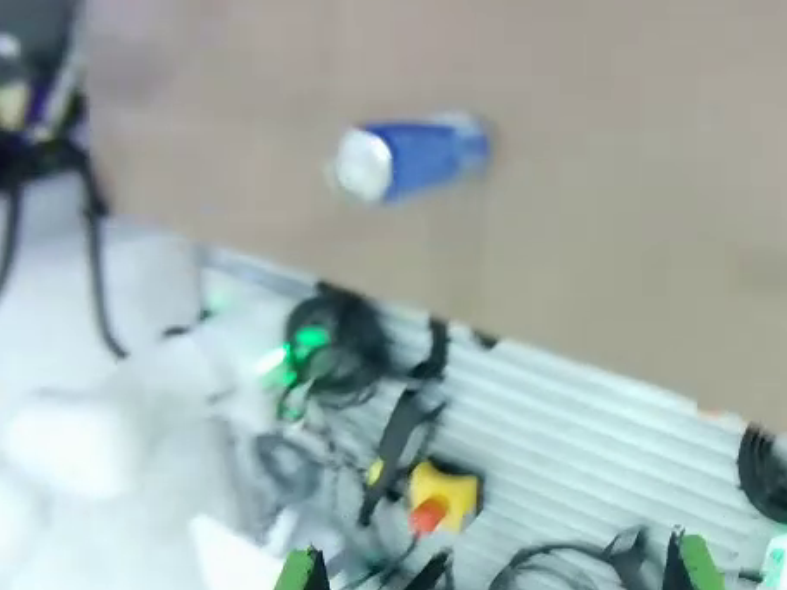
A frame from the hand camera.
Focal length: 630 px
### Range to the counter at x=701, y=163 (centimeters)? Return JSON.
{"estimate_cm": 39.6}

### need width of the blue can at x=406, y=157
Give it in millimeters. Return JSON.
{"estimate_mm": 46}

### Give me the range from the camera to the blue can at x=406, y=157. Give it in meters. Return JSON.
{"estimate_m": 0.364}

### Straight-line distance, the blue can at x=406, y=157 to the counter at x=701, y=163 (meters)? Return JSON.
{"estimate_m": 0.198}

